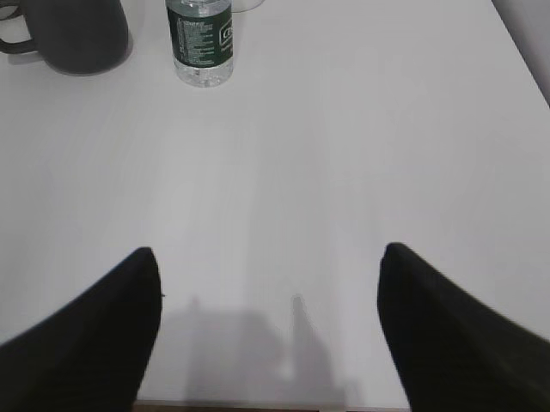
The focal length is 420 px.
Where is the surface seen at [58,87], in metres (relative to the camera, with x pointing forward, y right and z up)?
(0.397, -0.204, 0.096)

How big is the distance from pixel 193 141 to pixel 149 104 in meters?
0.06

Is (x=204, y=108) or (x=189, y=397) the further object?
(x=204, y=108)

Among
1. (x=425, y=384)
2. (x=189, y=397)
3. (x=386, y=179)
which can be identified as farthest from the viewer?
(x=386, y=179)

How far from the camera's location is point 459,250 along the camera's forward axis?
0.32 m

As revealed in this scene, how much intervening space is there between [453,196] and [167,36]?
1.076ft

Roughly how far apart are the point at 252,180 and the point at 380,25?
26.5 centimetres

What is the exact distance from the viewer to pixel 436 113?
1.324 feet

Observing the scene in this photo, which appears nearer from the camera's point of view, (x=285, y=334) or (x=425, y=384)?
(x=425, y=384)

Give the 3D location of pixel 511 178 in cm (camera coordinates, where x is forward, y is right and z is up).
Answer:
(36.2, 20.0, 1.0)

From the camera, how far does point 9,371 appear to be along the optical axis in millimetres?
64

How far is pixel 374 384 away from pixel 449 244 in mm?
122

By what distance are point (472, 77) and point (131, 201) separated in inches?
13.93

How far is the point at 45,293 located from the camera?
283mm

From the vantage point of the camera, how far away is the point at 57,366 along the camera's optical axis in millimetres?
67

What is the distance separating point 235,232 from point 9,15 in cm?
35.9

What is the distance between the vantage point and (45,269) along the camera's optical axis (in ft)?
0.96

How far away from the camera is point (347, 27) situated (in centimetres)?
48.0

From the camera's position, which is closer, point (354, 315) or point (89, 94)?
point (354, 315)

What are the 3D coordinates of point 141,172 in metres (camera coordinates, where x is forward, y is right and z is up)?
(0.346, -0.111, 0.015)

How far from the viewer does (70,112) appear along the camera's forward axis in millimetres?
380

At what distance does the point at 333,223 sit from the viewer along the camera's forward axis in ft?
1.07

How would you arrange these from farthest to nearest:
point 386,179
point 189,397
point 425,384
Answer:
point 386,179
point 189,397
point 425,384
